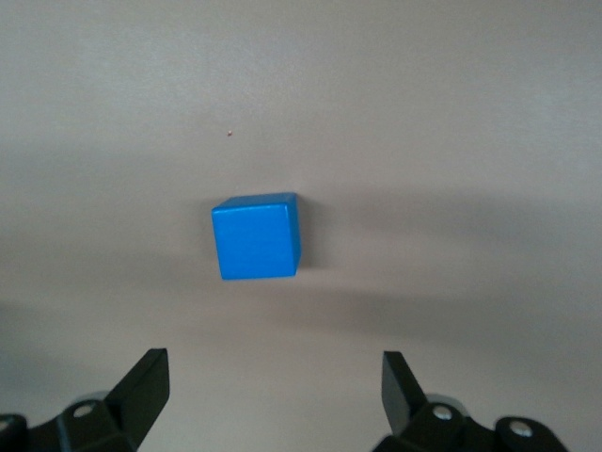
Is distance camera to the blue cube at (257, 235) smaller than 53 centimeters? Yes.
